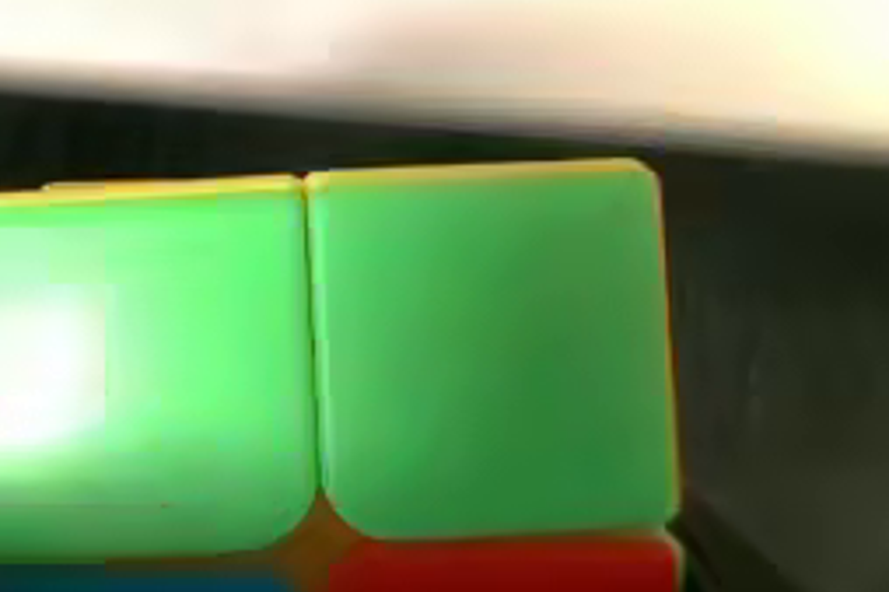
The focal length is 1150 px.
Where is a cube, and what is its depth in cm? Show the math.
Pixel: (488, 267)
Opposite edges: (483, 165), (502, 535)
Size in the image = sqrt((502 - 483)^2 + (535 - 165)^2) = 370 px
Real size ≈ 2.6 cm
Distance from the camera = focal length * real size / size in the image = 1150 * 2.6 / 370 = 8.1 cm
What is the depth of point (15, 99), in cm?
29.9
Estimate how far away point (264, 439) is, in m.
0.079
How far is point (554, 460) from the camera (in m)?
0.079
